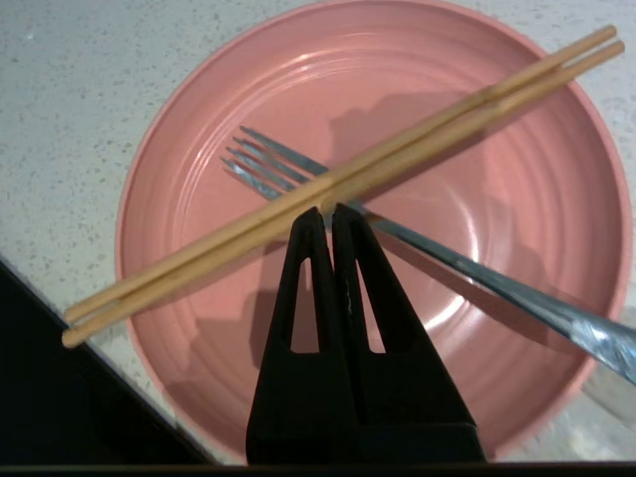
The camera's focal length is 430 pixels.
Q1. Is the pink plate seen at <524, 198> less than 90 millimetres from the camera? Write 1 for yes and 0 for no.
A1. 0

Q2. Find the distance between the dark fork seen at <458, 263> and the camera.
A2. approx. 157 millimetres

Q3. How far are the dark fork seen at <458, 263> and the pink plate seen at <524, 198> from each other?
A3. approx. 45 millimetres

